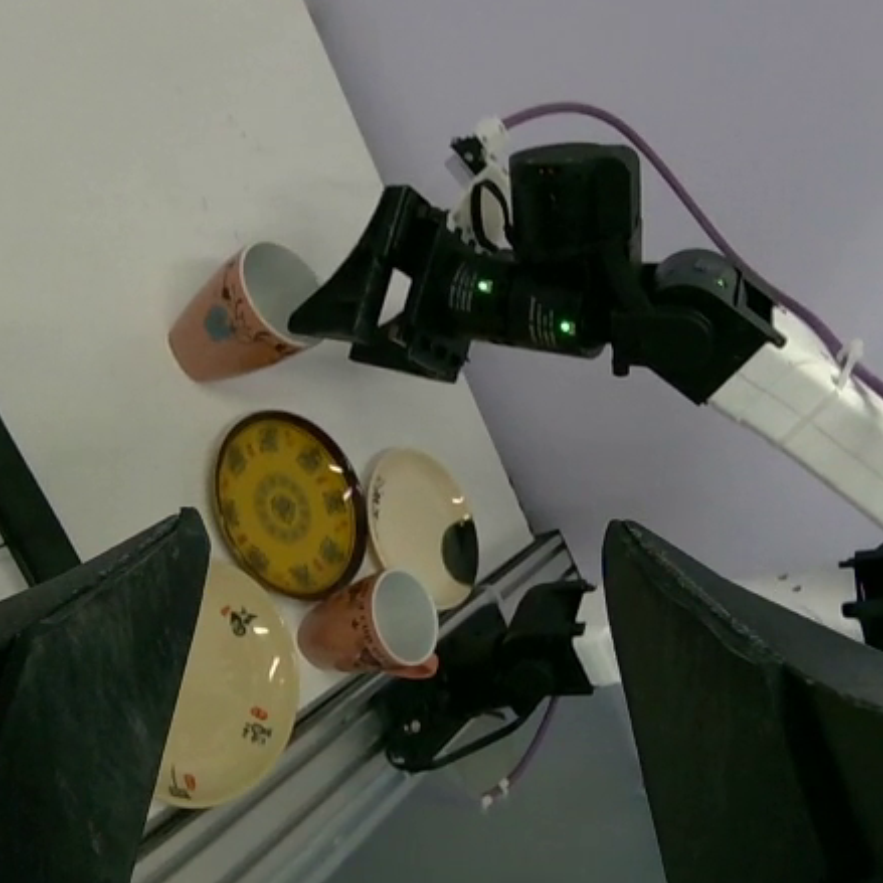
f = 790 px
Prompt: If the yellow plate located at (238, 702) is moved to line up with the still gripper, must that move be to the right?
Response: Yes

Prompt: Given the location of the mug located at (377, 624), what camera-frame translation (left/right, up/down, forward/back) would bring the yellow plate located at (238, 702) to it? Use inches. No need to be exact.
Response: Right by 4 in; up by 2 in; forward by 0 in

